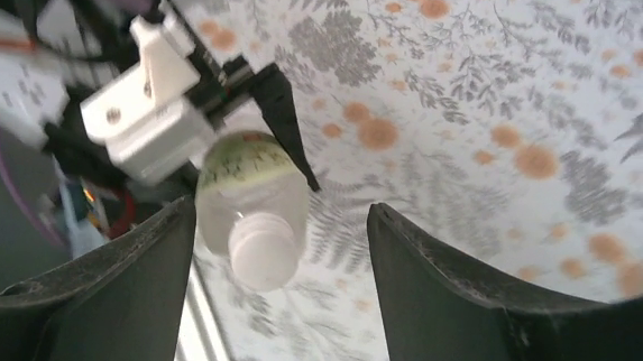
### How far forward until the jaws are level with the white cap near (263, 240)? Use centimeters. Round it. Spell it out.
One centimetre.

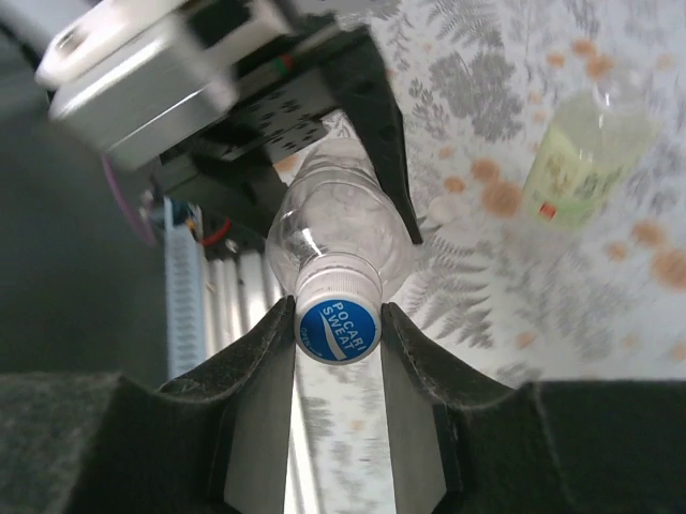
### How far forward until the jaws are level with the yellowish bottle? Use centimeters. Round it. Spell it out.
Fifteen centimetres.

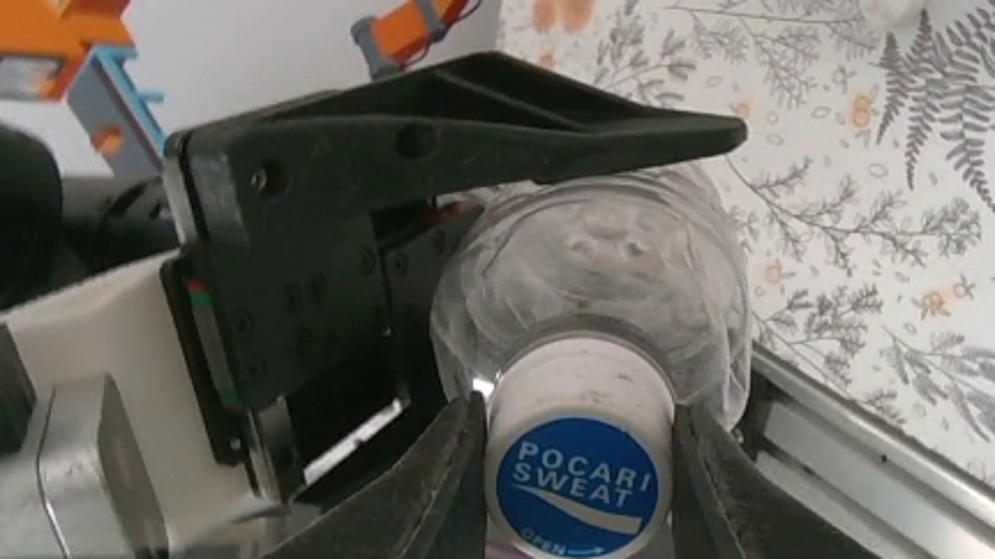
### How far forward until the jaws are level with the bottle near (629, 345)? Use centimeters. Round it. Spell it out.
One centimetre.

